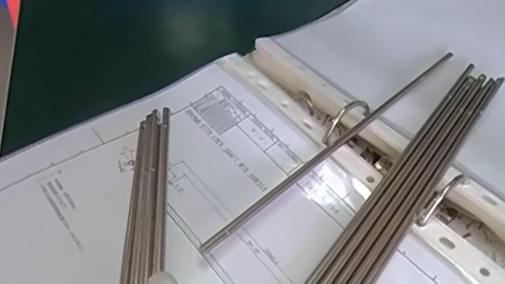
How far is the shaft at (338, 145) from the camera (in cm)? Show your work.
Endpoints: (199, 251), (453, 53)
Actual span ≈ 21.7 cm
Apparent span = √((453 − 199)² + (251 − 53)²) = 322 px
Focal length ≈ 490 px
Distance from the camera = focal length × actual span / apparent span = 490 × 21.7 / 322 = 33.0 cm
